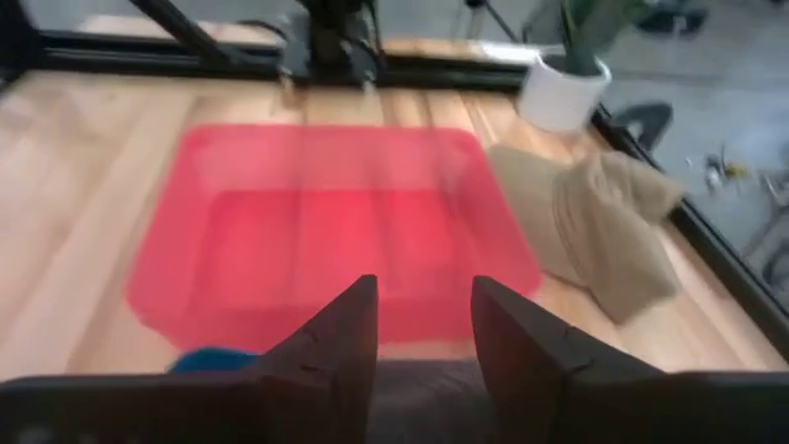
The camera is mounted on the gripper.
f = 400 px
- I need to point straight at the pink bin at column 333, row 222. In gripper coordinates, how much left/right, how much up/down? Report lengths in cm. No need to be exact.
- Go 6 centimeters left and 7 centimeters down.
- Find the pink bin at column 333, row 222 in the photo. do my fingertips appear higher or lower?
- The fingertips are lower in the photo.
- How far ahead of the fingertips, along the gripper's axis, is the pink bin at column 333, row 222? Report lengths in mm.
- Around 250 millimeters to go.
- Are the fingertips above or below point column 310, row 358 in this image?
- The fingertips appear above point column 310, row 358 in the image.
